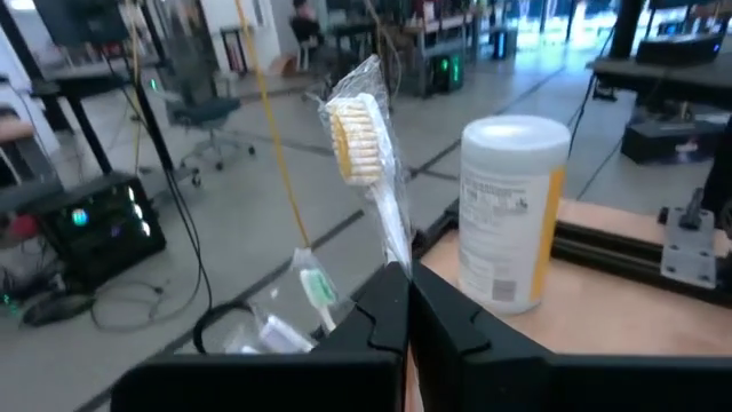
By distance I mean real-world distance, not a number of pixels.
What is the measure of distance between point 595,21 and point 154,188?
5.47 m

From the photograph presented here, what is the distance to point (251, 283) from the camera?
6.087ft

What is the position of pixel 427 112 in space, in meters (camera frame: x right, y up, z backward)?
(0.616, 1.027, -3.923)

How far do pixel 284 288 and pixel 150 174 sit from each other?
186.7cm

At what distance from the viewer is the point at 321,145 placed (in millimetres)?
3422

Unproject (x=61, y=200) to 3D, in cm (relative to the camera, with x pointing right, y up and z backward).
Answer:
(-154.5, 4.5, -183.9)

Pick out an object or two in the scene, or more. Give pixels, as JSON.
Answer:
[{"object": "plastic-wrapped toothbrush", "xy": [365, 149]}]

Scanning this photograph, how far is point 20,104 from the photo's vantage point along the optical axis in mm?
1953

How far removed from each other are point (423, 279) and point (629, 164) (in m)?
3.00

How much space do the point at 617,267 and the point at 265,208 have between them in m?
2.28

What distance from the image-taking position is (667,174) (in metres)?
2.33

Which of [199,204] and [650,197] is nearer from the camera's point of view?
[650,197]

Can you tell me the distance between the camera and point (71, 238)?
73.45 inches

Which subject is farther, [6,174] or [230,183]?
[230,183]

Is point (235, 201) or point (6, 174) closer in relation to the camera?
point (6, 174)

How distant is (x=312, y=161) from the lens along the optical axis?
3.13 meters

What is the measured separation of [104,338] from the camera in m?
1.65

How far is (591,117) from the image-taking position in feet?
10.91
